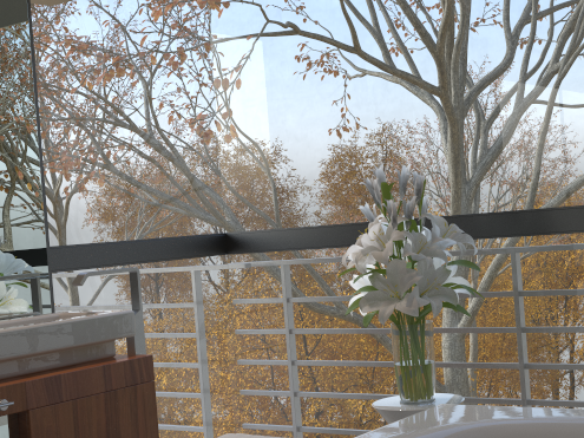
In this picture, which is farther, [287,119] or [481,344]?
[481,344]

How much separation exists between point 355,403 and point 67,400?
3295 cm

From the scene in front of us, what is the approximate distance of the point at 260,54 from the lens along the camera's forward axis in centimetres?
704

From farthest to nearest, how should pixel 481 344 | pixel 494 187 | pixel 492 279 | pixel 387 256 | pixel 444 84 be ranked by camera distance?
pixel 481 344
pixel 492 279
pixel 444 84
pixel 494 187
pixel 387 256

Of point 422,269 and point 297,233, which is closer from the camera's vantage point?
point 422,269

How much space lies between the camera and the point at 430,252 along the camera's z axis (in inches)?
131

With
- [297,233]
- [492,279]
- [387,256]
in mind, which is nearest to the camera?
[387,256]

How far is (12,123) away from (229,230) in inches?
544

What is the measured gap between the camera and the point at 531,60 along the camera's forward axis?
5.68 m

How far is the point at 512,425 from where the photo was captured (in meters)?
2.86

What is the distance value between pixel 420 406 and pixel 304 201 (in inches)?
138

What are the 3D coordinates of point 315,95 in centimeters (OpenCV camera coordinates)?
(15, -79, 672)

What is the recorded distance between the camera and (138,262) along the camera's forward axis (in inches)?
160

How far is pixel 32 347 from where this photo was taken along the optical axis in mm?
3103

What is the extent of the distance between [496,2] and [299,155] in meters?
1.67

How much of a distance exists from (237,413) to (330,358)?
474 centimetres

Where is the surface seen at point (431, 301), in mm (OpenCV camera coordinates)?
(438, 260, 3270)

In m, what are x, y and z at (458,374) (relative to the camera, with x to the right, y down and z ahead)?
(2.59, 2.43, 16.18)

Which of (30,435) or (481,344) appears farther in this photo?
(481,344)

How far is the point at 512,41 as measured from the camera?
17.2 m

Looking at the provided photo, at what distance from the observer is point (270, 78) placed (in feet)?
22.9

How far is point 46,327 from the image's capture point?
315cm

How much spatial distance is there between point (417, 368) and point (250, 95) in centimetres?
400
